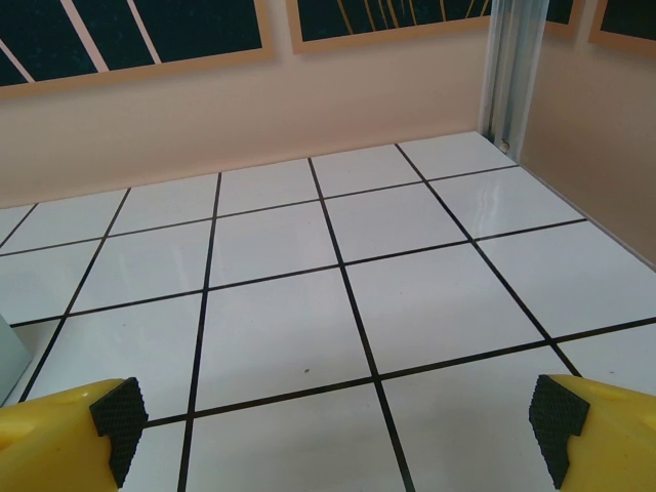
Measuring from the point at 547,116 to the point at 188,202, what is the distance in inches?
15.35

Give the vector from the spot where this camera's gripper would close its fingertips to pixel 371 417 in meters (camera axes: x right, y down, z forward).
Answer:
(0.020, 0.048, 0.107)

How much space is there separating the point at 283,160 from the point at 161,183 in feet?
0.467

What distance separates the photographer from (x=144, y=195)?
42.3 cm

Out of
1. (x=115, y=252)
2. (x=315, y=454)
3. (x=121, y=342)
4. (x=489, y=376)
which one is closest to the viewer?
(x=315, y=454)

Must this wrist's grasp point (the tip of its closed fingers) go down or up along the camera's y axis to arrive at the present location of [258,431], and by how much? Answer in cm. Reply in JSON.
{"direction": "down", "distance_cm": 5.5}

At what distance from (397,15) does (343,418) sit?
405 millimetres

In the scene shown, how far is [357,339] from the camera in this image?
240mm

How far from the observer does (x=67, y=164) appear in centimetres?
45.2

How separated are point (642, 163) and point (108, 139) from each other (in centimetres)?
51.4

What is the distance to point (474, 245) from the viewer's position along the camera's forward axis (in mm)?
300

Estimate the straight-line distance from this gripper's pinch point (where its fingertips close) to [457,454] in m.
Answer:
0.119

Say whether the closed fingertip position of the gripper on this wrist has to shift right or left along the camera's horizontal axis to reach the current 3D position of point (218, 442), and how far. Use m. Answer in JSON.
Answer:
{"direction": "left", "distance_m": 0.055}

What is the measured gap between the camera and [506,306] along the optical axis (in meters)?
0.248

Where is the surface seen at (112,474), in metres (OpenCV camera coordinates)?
(-0.044, 0.046, 0.082)

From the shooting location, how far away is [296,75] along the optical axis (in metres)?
0.440

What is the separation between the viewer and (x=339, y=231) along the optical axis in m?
0.333

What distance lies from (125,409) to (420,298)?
0.668ft

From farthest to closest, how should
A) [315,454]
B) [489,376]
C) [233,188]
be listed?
[233,188] → [489,376] → [315,454]

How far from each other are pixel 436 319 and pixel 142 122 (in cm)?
37.9

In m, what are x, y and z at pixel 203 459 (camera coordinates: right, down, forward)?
(-0.059, 0.100, 0.191)

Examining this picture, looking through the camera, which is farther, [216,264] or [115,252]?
[115,252]

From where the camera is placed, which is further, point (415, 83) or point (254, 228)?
point (415, 83)

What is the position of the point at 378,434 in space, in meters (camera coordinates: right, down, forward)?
(0.024, 0.088, 0.193)

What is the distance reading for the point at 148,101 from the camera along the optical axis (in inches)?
16.97

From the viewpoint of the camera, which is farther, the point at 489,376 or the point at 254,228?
the point at 254,228

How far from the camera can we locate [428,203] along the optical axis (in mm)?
352
